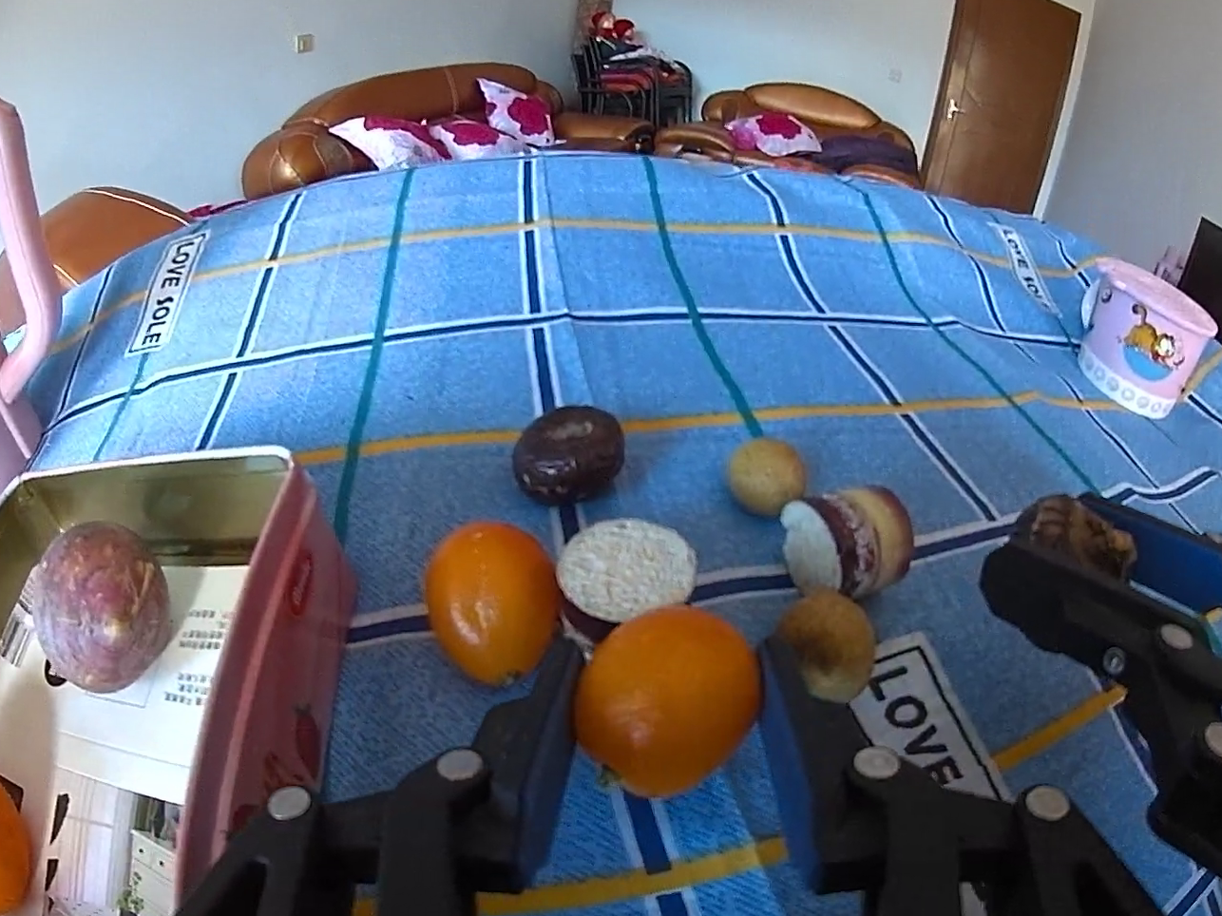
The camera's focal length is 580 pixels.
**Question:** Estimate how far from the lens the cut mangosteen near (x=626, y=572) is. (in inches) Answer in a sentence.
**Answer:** The cut mangosteen near (x=626, y=572) is at a depth of 5.4 in.

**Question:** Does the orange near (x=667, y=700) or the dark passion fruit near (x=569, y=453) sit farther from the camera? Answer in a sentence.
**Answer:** Measured from the camera, the farther of the orange near (x=667, y=700) and the dark passion fruit near (x=569, y=453) is the dark passion fruit.

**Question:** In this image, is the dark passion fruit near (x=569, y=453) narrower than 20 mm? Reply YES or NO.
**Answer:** NO.

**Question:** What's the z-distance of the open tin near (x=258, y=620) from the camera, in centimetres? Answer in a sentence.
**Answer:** From where the picture was taken, the open tin near (x=258, y=620) is about 9.9 cm away.

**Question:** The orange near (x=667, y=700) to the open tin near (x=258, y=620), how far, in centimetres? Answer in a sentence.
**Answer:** The distance separating the orange near (x=667, y=700) and the open tin near (x=258, y=620) is roughly 8.7 cm.

